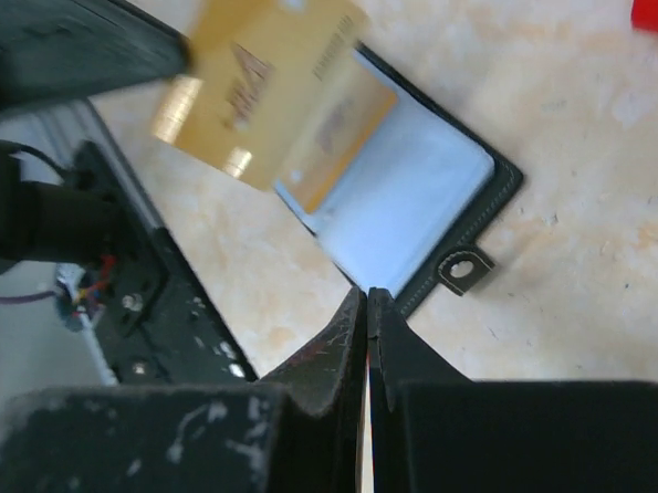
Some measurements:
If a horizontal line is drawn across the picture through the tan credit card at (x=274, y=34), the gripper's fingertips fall below it.
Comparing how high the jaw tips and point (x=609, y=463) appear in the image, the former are higher.
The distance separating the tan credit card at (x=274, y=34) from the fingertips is 10.2cm.
